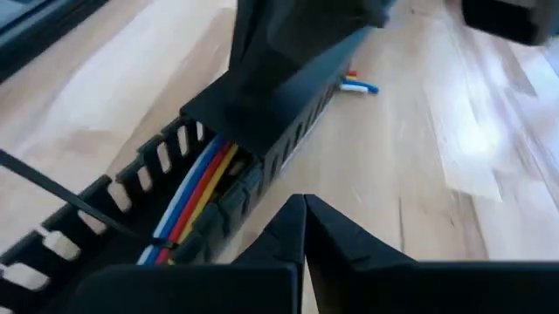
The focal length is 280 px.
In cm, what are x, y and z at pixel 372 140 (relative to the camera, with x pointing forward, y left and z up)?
(21.1, -6.8, 1.4)

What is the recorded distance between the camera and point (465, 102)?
26.4 centimetres

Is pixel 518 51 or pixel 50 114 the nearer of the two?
pixel 50 114

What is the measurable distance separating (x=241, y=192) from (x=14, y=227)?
0.361 feet

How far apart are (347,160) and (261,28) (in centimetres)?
10.9

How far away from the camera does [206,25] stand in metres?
0.262

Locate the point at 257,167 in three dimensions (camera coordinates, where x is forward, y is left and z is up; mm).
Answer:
(137, 12, -3)

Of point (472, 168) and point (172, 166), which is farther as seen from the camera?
point (472, 168)

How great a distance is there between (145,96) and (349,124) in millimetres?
150

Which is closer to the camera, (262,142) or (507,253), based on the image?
(262,142)

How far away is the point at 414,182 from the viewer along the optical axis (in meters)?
0.195

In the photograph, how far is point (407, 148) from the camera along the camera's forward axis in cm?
21.4

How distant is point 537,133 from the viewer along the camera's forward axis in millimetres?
255

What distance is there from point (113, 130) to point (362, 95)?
0.621ft

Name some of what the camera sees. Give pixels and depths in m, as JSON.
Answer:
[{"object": "slotted channel", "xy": [167, 188], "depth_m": 0.153}]

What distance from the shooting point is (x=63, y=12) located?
22.4cm

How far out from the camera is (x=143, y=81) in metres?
0.205

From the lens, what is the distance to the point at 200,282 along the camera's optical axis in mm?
35
